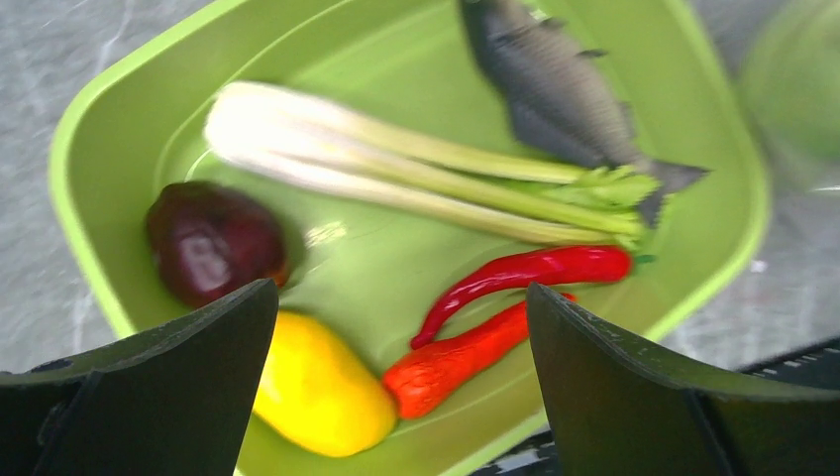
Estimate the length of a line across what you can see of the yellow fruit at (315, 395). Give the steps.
True size ≈ 6.1 cm
Opposite edges: (282, 435), (352, 351)
Size in the image = √((352 - 282)² + (435 - 351)²) = 109 px
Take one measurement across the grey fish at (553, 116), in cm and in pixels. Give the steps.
True size ≈ 6.5 cm
Opposite edges: (526, 144), (598, 72)
Size in the image = √((598 - 526)² + (144 - 72)²) = 102 px
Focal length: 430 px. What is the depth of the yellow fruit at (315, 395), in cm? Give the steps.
Distance = focal length × true size / size in the image = 430 × 6.1 / 109 = 24.1 cm
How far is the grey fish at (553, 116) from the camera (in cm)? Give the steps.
Distance = focal length × true size / size in the image = 430 × 6.5 / 102 = 27.4 cm
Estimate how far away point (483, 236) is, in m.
0.31
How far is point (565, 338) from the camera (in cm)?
11.0
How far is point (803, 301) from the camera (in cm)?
34.3
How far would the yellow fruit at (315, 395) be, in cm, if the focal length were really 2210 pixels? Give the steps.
Distance = focal length × true size / size in the image = 2210 × 6.1 / 109 = 123.7 cm
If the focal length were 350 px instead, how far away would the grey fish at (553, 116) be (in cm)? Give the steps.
Distance = focal length × true size / size in the image = 350 × 6.5 / 102 = 22.3 cm
